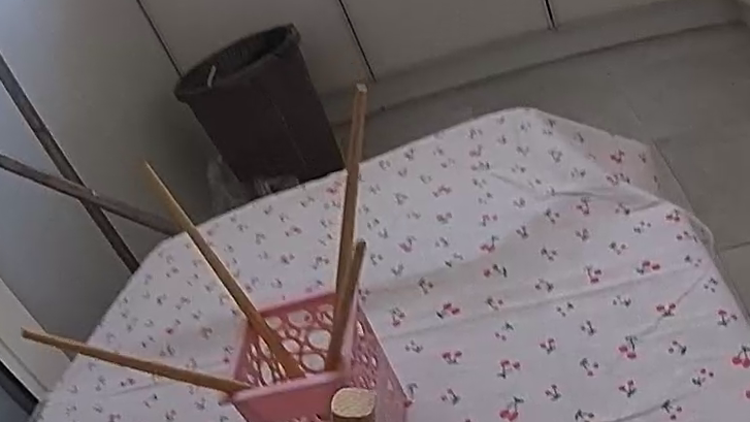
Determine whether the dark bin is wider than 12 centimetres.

yes

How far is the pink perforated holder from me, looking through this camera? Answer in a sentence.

It's roughly 33.9 centimetres from the lens.

